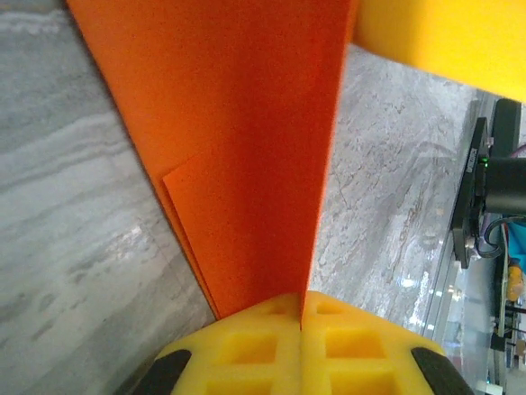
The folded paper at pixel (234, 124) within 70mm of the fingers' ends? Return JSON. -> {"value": true}
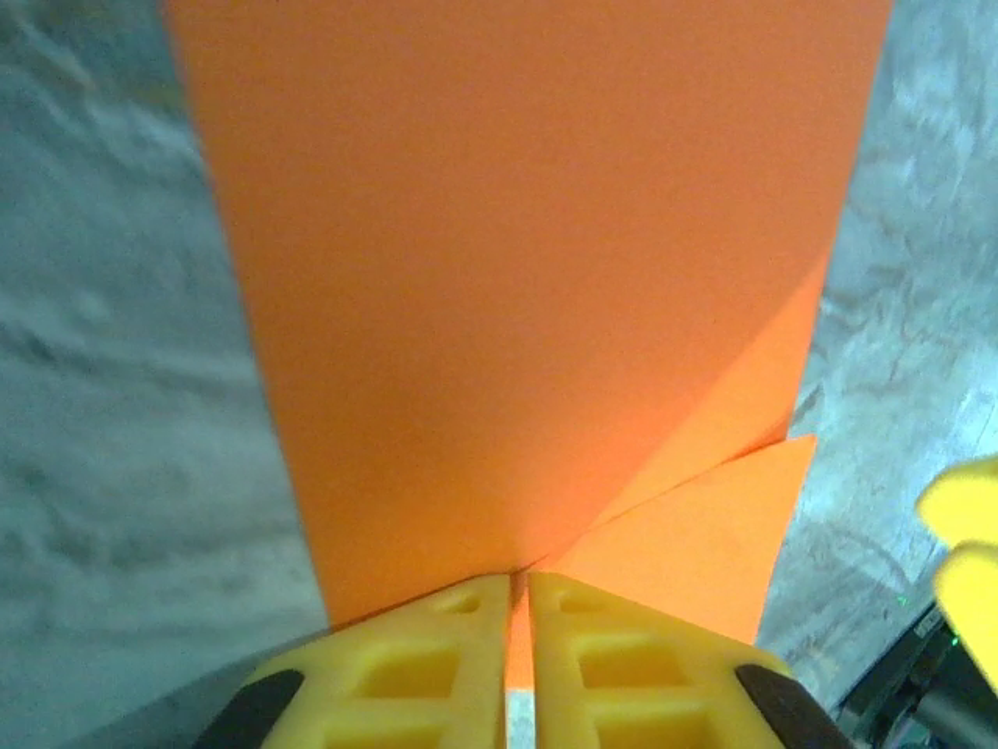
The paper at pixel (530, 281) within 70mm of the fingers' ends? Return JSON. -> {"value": true}
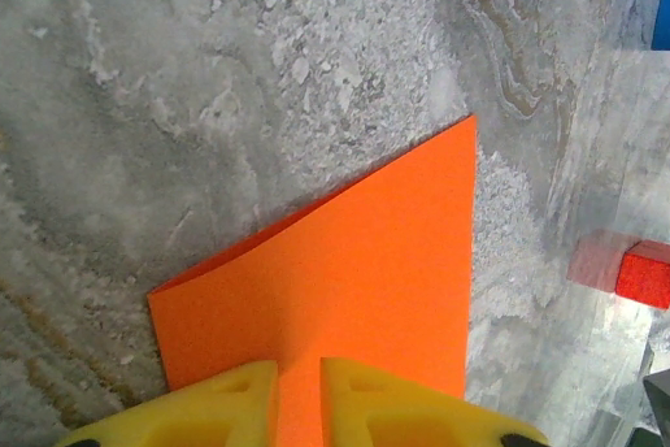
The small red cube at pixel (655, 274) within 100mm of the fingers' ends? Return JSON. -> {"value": false}
